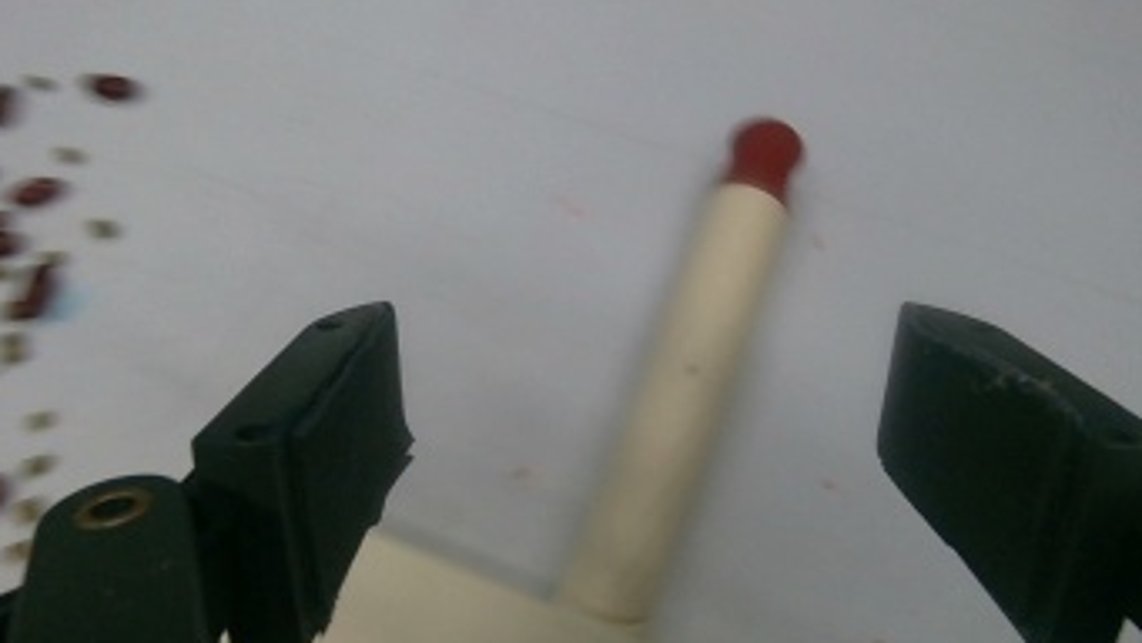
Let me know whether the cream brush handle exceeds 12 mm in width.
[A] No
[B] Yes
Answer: [B] Yes
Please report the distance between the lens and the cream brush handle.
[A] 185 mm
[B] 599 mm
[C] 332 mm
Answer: [A] 185 mm
